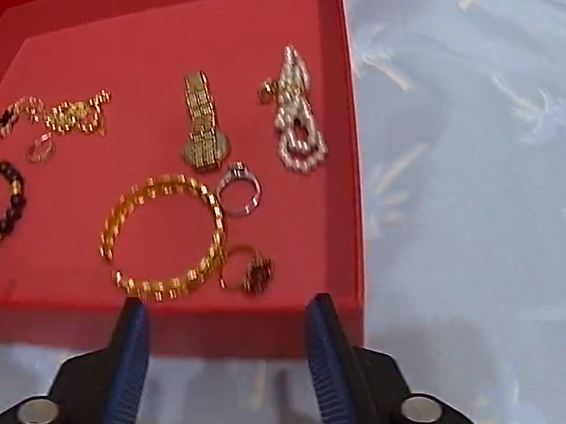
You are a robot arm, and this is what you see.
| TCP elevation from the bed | 2 inches |
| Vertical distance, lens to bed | 7 inches |
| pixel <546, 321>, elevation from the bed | 0 inches |
